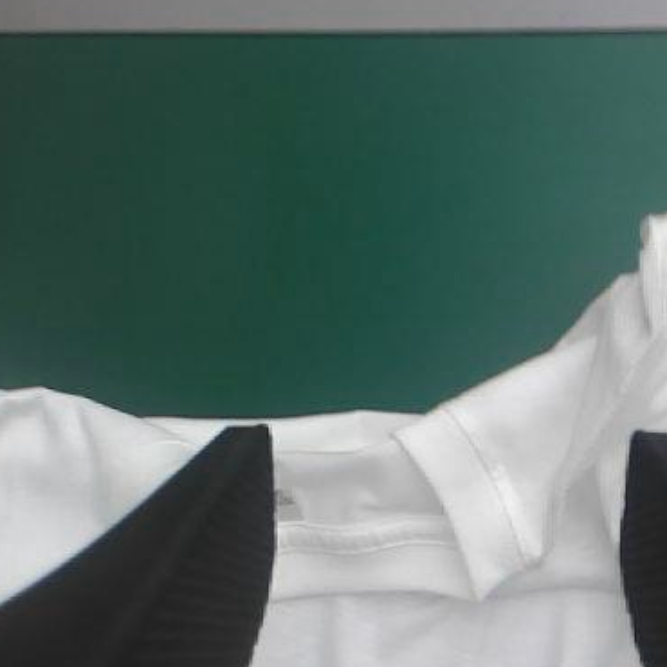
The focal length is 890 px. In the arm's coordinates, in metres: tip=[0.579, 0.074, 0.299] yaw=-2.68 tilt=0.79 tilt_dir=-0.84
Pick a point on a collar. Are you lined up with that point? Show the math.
Collar: at (478, 514)
Spot straight below the gripper: (599, 578)
Gap right in the image ~ -0.038 m
Gap up in the image ~ 0.019 m
Image right, in the arm's axes = (cos(yaw), sin(yaw)) = (cos(-2.68), sin(-2.68)) = (-0.895, -0.445)
Image up, in the arm's axes = (-sin(yaw), cos(yaw)) = (0.445, -0.895)
Move = gap right * image right + gap up * image up = -0.038 * (-0.895, -0.445) + 0.019 * (0.445, -0.895) = (0.042, 0.000) m
New position = tip + move = (0.579, 0.074) + (0.042, 0.000) = (0.621, 0.074) m
Distance to move = sqrt(0.042**2 + 0.000**2) = 0.042 m
Lined up (within 0.02 m)? 0.042 >= 0.02, so no
